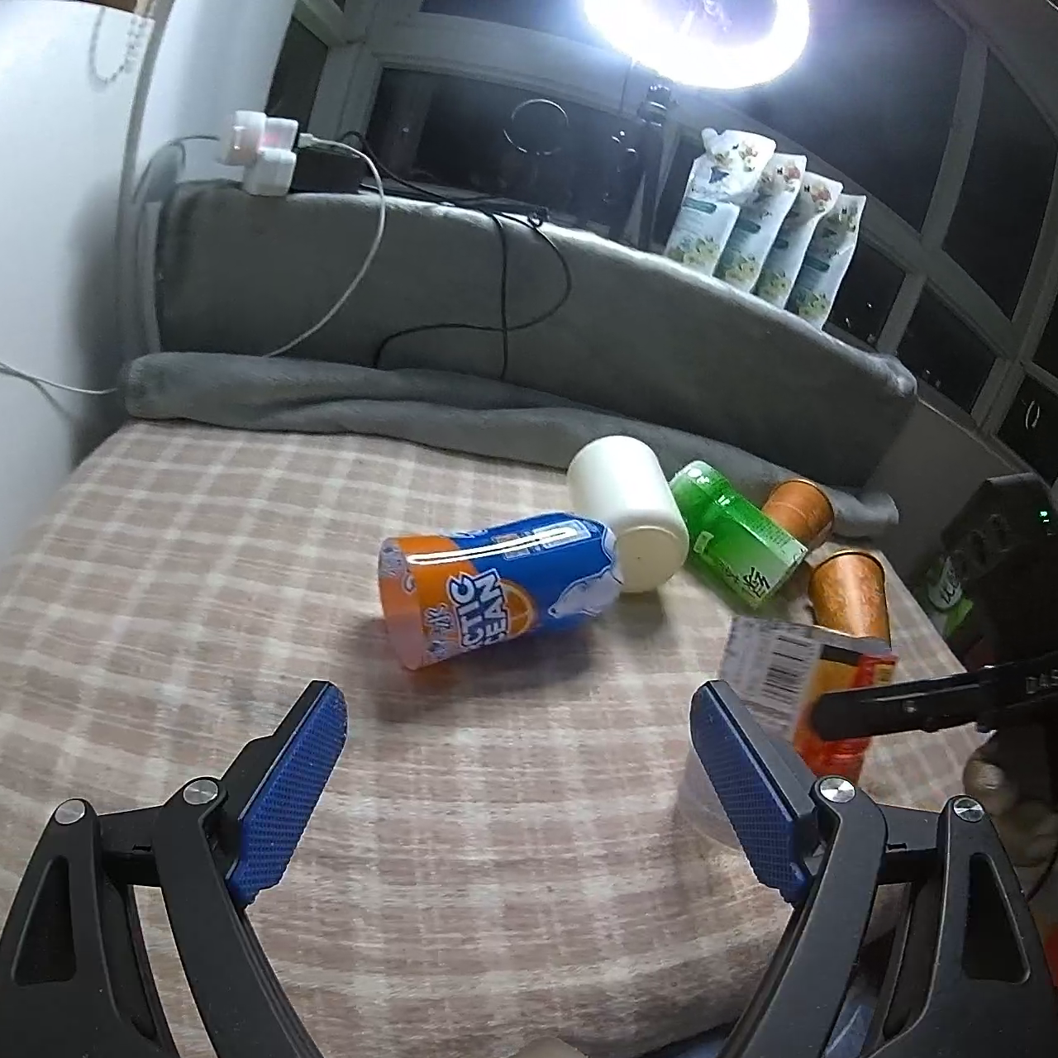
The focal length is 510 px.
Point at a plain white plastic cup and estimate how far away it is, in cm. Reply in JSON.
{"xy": [618, 483], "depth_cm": 32.2}
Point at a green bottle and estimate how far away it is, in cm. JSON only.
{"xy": [737, 542], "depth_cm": 34.7}
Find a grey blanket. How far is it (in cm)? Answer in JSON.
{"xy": [457, 412], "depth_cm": 41.1}
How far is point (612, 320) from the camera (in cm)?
40.7
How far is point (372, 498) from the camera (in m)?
0.347
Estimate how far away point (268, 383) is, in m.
0.364
